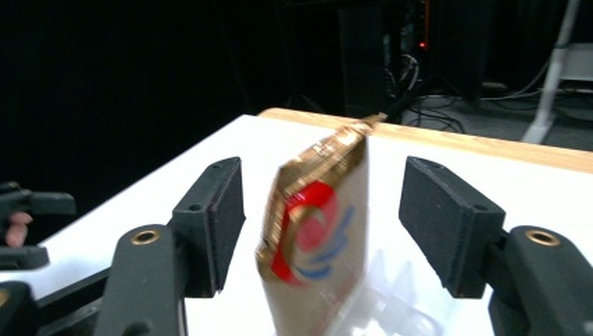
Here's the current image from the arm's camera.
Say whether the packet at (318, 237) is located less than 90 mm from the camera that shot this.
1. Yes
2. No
2
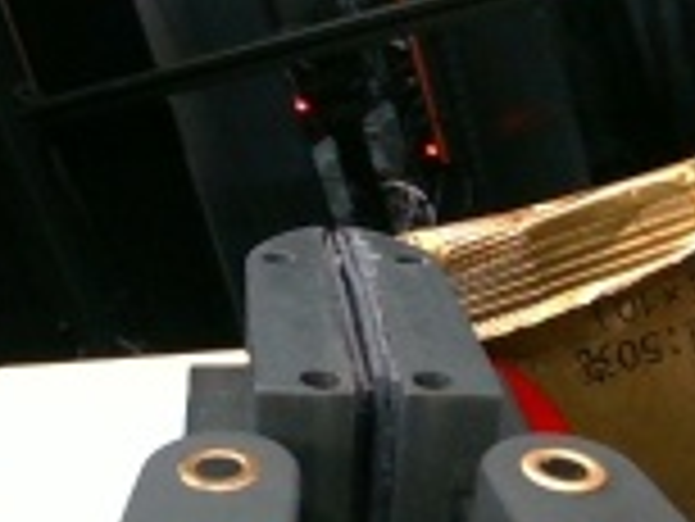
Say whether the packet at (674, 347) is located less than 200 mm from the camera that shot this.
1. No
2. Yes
2
